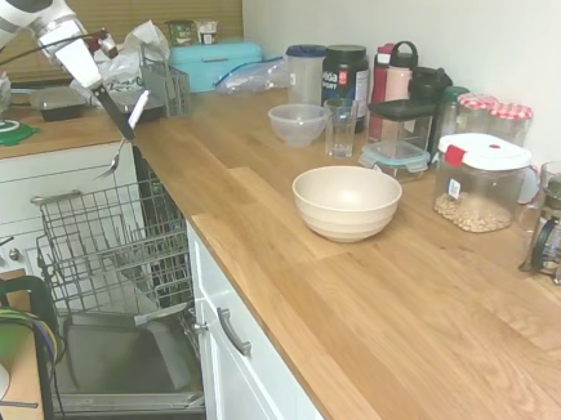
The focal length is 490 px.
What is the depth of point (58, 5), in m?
0.844
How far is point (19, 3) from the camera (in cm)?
75.1
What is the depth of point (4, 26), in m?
0.771
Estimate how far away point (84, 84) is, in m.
0.814
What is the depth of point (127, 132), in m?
0.923
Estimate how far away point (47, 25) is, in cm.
84.7
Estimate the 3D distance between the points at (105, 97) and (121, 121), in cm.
5.1
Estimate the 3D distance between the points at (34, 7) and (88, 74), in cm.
12.2
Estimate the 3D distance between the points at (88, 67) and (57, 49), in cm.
5.8
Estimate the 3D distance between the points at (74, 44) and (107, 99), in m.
0.114
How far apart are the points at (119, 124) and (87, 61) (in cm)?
13.5
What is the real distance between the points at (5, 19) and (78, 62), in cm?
11.5
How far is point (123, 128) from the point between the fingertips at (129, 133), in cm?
1.7
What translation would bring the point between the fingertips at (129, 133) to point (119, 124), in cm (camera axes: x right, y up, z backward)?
-1.3, 1.3, 1.8
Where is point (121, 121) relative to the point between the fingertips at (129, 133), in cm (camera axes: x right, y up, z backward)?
-0.9, 1.8, 1.8
